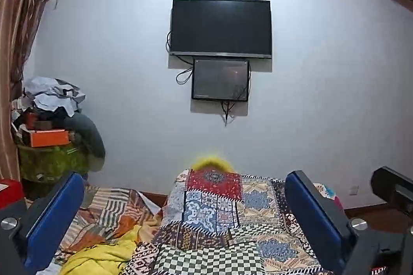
<question>Estimate the smaller screen at (x=220, y=79)'s real width, not how big it looks in the image.</question>
<answer>0.39 m</answer>
